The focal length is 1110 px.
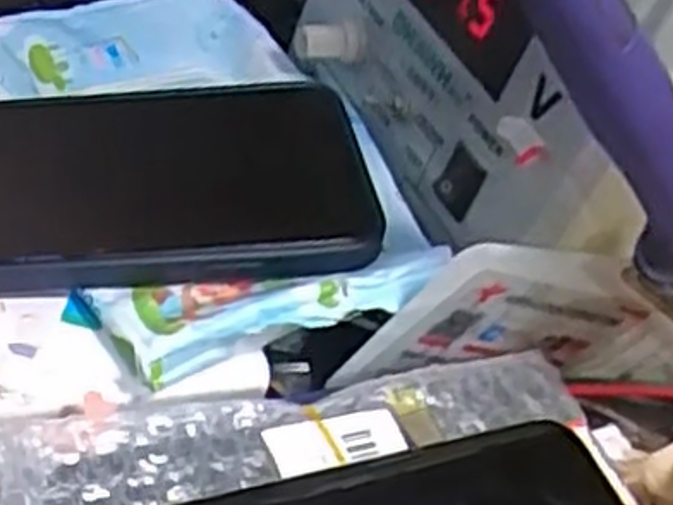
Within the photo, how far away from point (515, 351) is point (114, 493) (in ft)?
0.465

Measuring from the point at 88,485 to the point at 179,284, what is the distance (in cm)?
7.3

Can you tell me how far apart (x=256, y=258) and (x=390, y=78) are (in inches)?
3.46

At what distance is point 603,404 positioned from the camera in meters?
0.388

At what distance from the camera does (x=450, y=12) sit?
35.2cm

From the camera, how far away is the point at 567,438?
1.068 ft

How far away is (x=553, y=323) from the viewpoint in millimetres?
358

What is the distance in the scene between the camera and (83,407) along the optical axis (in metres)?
0.285

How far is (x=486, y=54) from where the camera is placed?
33.8 centimetres

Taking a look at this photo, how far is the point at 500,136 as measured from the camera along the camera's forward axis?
13.04 inches

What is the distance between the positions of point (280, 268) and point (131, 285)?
1.70 inches

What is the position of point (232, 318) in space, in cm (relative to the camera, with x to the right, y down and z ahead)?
(-2.9, 1.8, 30.6)

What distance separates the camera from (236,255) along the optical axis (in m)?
0.319

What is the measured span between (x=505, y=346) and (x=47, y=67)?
0.603ft

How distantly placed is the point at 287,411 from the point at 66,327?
0.067 meters

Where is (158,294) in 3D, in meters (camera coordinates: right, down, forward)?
(-0.051, 0.012, 0.317)

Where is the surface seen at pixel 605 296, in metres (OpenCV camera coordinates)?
(0.077, 0.014, 0.354)

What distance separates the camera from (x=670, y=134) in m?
0.271
